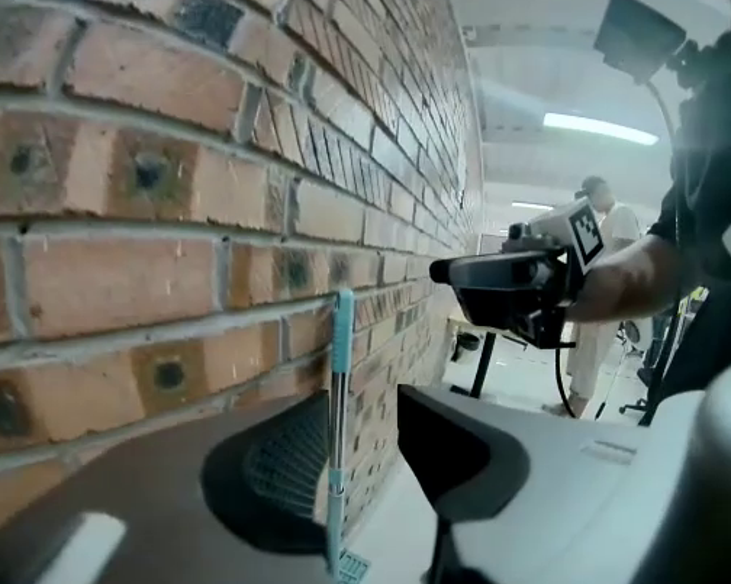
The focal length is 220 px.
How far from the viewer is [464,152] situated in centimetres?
101.9

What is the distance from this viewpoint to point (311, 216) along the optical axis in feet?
0.643

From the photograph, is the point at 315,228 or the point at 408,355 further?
the point at 408,355

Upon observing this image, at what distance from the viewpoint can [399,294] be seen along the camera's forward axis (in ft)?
1.473

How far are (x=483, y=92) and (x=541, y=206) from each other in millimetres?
3055

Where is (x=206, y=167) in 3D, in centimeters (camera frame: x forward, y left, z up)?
(10.6, 10.0, 7.7)

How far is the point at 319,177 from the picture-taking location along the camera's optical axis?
0.631 ft

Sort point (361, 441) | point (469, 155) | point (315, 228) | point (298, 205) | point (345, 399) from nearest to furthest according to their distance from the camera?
point (298, 205), point (315, 228), point (345, 399), point (361, 441), point (469, 155)

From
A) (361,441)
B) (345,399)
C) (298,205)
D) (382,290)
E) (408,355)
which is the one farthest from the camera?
(408,355)

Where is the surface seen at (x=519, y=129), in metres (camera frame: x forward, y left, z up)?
(2.139, -2.105, 2.158)

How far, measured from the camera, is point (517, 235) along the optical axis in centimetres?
22.5

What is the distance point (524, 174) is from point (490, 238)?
141.6 centimetres

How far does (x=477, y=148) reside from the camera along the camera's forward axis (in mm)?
1775

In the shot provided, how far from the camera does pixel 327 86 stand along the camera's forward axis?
165 millimetres

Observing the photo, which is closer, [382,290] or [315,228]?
[315,228]

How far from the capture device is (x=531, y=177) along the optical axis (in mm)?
3196

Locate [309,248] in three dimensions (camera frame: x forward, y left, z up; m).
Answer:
(0.204, 0.054, 0.042)

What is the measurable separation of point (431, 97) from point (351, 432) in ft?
2.622

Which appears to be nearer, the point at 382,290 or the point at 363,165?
the point at 363,165

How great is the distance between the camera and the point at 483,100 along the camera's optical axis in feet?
5.956

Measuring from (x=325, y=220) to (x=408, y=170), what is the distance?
258mm

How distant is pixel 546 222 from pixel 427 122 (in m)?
0.413

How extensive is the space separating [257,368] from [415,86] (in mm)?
560
